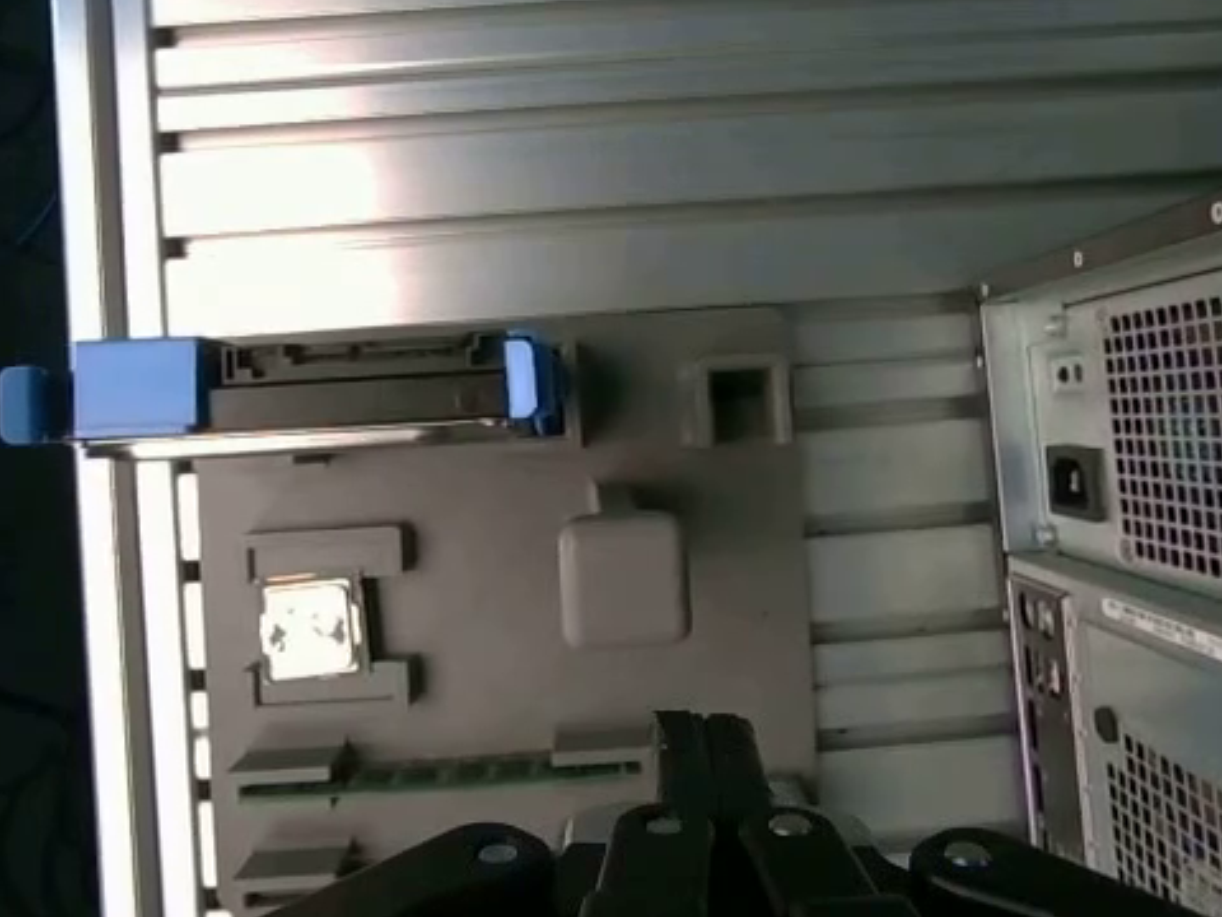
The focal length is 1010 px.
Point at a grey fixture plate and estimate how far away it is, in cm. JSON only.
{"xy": [500, 523], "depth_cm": 36.5}
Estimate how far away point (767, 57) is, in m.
0.38
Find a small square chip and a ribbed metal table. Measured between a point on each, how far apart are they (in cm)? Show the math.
Small square chip: at (309, 630), depth ~ 35.0 cm
Ribbed metal table: at (701, 64), depth ~ 37.8 cm
Offset in the image plane ~ 24.8 cm
Depth offset = 37.8 - 35.0 = 2.8 cm
Straight-line distance = sqrt(offset in the image plane**2 + depth offset**2) = sqrt(24.8**2 + 2.8**2) = 25.0 cm
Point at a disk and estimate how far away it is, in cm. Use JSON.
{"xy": [360, 385], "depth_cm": 21.8}
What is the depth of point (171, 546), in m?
0.37
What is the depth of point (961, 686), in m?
0.37
